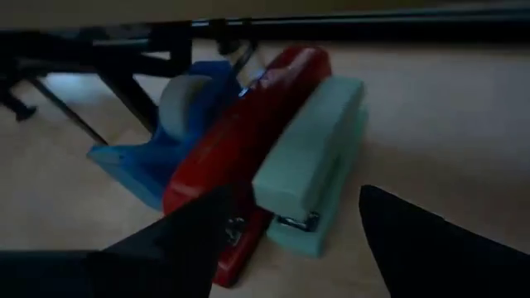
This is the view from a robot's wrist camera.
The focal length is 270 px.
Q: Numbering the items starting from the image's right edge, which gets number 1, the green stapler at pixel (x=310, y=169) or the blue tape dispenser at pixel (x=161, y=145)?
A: the green stapler
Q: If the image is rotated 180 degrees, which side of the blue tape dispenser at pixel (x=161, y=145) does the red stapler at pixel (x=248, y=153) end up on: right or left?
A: left
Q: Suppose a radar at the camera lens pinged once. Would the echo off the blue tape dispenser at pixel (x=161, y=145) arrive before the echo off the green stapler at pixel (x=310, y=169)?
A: no
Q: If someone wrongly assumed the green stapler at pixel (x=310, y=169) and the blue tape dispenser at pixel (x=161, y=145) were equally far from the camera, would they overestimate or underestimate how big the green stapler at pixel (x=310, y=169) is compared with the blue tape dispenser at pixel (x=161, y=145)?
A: overestimate
